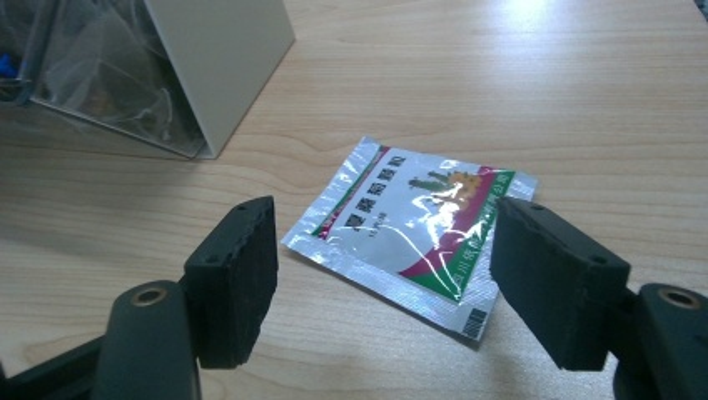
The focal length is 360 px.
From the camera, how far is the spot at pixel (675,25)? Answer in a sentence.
It's 194 mm away.
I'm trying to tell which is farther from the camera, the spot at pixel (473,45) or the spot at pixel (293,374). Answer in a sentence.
It would be the spot at pixel (473,45).
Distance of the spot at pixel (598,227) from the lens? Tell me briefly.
About 138 mm from the camera.
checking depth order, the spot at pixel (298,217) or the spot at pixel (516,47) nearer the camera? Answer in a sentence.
The spot at pixel (298,217) is nearer the lens.
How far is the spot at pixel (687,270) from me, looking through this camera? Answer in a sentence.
I'd say 123 mm.
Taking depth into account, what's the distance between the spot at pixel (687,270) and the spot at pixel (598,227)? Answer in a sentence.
My estimate is 28 mm.
